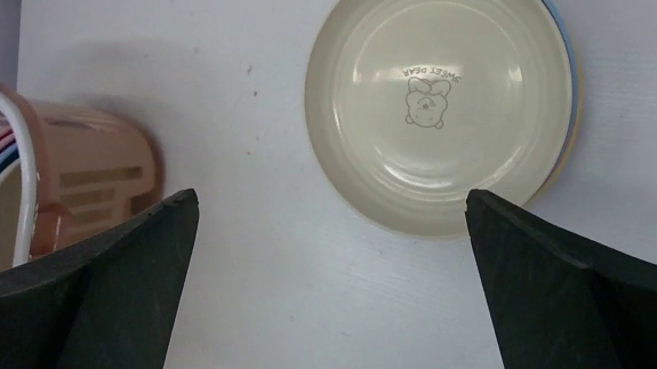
To put the small bear drawing where the blue plate at [8, 154] is, should it go right or left in the photo?
[A] left
[B] right

A

With respect to the small bear drawing, does the blue plate at [8, 154] appear down or up in the frame?
[A] down
[B] up

A

In the direction the gripper is pointing, would moving 400 mm take the fingertips beyond the blue plate at [8, 154]?
[A] Yes
[B] No

A

